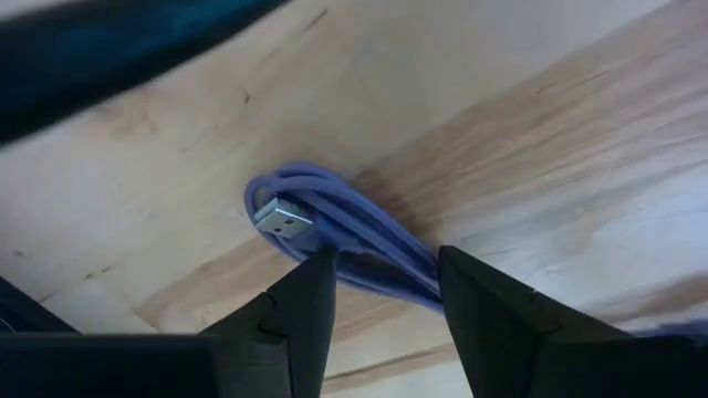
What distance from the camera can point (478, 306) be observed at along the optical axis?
0.079 meters

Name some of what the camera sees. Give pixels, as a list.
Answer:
- purple USB cable (354,239)

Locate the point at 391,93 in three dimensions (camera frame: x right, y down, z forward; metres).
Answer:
(0.009, -0.027, 0.089)

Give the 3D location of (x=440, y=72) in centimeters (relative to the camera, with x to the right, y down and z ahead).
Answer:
(2.0, -3.1, 8.6)

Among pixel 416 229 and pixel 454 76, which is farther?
pixel 416 229

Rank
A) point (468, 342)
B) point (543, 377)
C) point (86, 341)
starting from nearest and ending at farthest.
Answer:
point (86, 341) < point (543, 377) < point (468, 342)

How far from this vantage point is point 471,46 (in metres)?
0.082

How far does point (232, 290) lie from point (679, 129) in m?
0.145

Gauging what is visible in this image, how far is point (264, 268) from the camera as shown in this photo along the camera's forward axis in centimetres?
12.6

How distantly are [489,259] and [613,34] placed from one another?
69 millimetres

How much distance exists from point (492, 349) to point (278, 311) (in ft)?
0.145

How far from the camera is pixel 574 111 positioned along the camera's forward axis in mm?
89

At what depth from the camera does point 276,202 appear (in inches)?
4.10

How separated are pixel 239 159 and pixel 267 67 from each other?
2.8 cm

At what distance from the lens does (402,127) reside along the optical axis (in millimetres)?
94

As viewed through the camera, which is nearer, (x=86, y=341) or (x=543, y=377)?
(x=86, y=341)

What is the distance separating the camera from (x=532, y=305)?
0.224ft

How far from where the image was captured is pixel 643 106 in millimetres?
88
